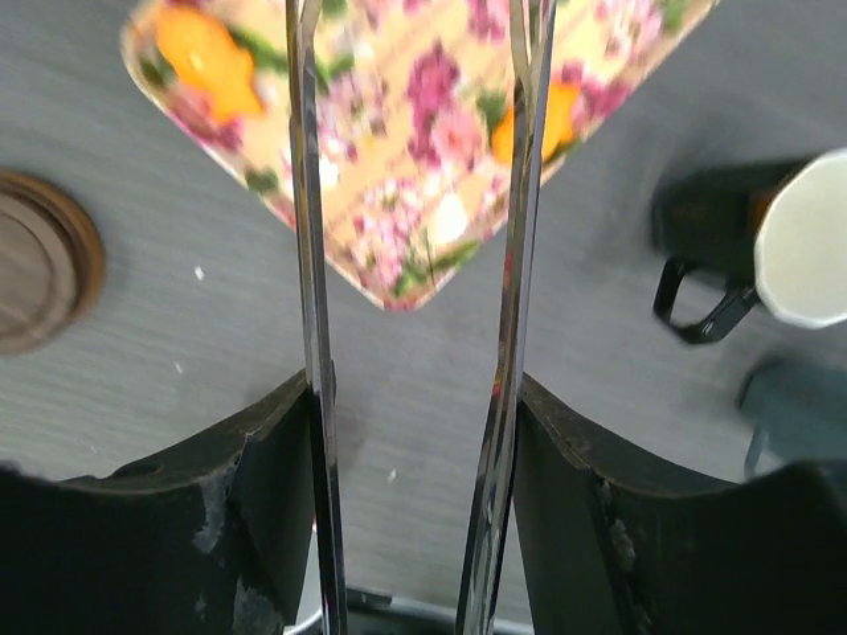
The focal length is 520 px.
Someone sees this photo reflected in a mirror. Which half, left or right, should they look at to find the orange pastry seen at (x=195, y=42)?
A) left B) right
B
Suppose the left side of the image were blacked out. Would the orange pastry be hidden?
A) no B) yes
B
